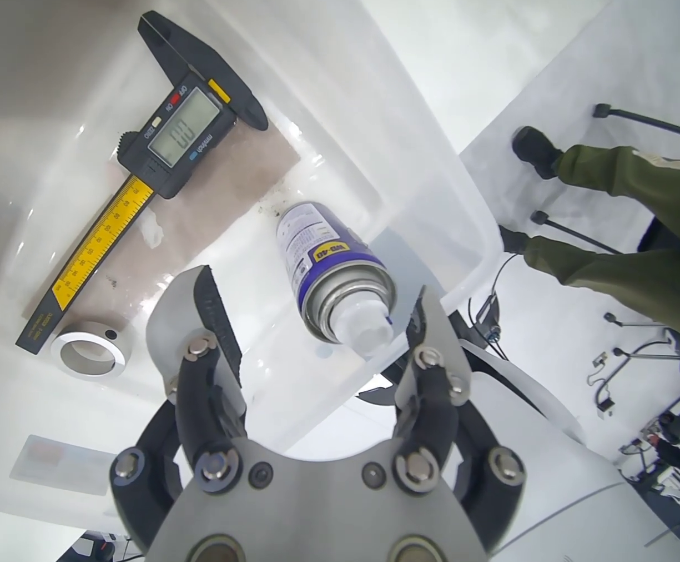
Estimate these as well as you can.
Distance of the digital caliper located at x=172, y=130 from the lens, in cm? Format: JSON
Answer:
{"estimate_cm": 12.9}
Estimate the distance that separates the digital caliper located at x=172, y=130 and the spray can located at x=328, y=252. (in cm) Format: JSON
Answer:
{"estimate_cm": 10.4}
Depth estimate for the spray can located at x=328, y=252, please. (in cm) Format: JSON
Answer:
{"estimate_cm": 11.7}
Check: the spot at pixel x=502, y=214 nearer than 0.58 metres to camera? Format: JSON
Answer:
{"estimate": false}
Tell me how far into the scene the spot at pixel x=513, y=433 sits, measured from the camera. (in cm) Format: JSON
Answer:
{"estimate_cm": 33.1}
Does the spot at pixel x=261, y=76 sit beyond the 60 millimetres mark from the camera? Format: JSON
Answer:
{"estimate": true}
